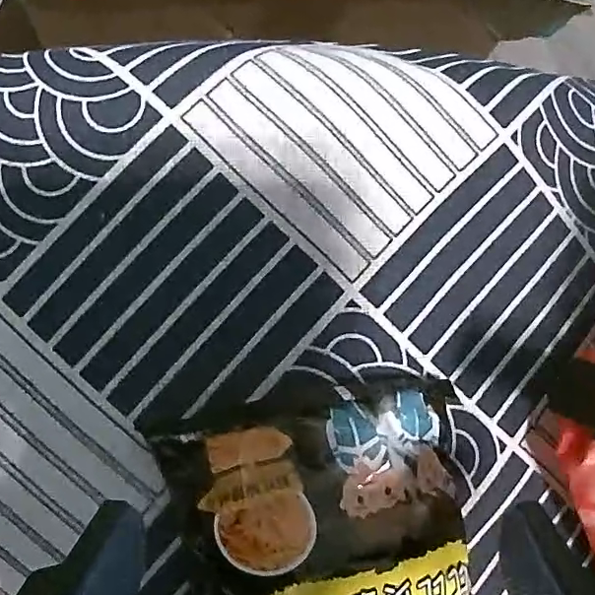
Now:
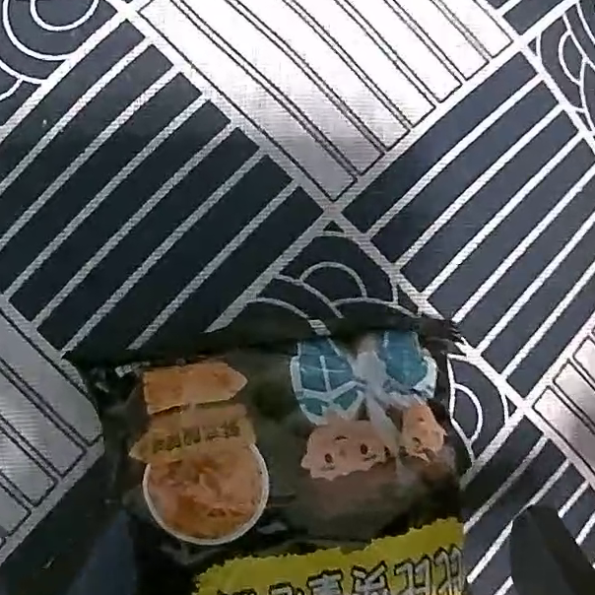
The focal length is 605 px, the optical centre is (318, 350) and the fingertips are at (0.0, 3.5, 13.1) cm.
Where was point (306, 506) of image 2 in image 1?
[346, 539]
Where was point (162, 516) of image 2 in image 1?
[231, 555]
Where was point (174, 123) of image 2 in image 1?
[217, 218]
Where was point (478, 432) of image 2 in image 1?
[475, 468]
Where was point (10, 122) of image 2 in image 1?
[70, 215]
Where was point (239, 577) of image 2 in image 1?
out of view
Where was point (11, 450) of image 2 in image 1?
[87, 503]
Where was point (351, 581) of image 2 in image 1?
out of view
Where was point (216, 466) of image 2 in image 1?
[274, 511]
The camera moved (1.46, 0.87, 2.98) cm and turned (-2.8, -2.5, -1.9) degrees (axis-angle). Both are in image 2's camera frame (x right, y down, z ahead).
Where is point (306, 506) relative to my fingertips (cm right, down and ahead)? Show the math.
In image 1: (346, 539)
Lens distortion: small
Corrected for the turn = (346, 539) rotated by (2.8, 2.5, 1.9) degrees = (366, 509)
Shift in x = 366 - 306 = 60 px
Pixels from centre = 366 - 318 = 48 px
Depth = (focal length × move right - pixels from centre × move ahead) / shift = (605 × 1.46 - 48 × 2.98) / 60 = (883.3 - 143.04) / 60 = 740.26 / 60 = 12.3 cm
Right of the camera = (x - centre x) × depth / focal length = (306 - 318) × 12.3 / 605 = -0.2 cm
Down from the camera = (y - centre y) × depth / focal length = (506 - 350) × 12.3 / 605 = 3.2 cm
From the fingertips = (right, down, depth) - fingertips = (-0.2, 3.2, 12.3) - (0.0, 3.5, 13.1) = (-0.2, -0.3, -0.8) cm
Would the fingertips close on that exact spot? yes
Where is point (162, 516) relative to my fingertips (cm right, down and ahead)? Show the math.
In image 1: (231, 555)
Lens distortion: small
Corrected for the turn = (231, 555) rotated by (2.8, 2.5, 1.9) degrees = (253, 519)
Shift in x = 253 - 162 = 91 px
Pixels from centre = 253 - 318 = -65 px
Depth = (focal length × move right - pixels from centre × move ahead) / shift = (605 × 1.46 - (-65) × 2.98) / 91 = (883.3 - (-193.7)) / 91 = 1077 / 91 = 11.8 cm
Right of the camera ≈ -3.2 cm
Down from the camera ≈ 3.4 cm
From the fingertips = (right, down, depth) - fingertips = (-3.2, 3.4, 11.8) - (0.0, 3.5, 13.1) = (-3.2, -0.1, -1.3) cm
Would the fingertips close on that exact spot? maybe
